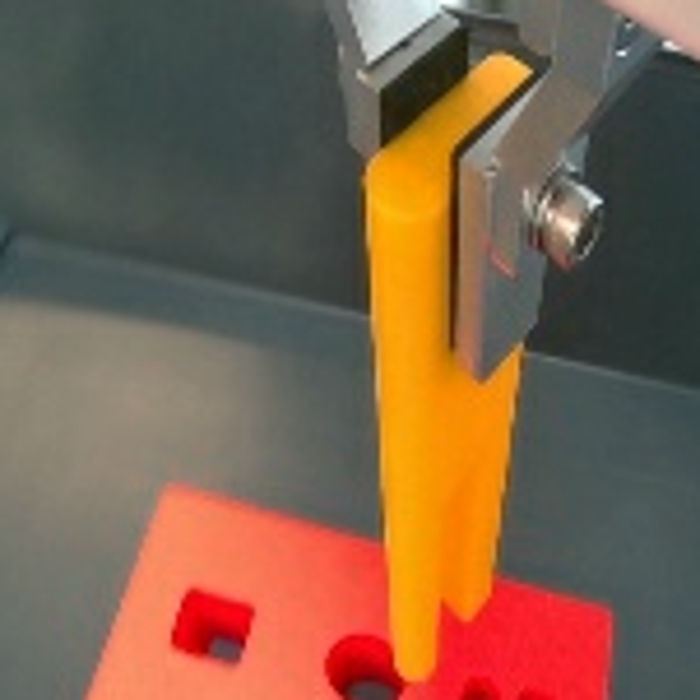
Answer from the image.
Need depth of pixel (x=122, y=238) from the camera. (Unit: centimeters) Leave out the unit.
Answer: 51.2
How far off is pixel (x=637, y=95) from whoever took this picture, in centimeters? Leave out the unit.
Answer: 37.3
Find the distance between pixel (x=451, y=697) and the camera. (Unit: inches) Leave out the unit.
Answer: 12.4
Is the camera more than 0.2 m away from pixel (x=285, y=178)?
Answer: yes
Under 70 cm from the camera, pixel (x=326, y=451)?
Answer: yes
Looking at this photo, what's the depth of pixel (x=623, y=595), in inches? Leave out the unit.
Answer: 15.0
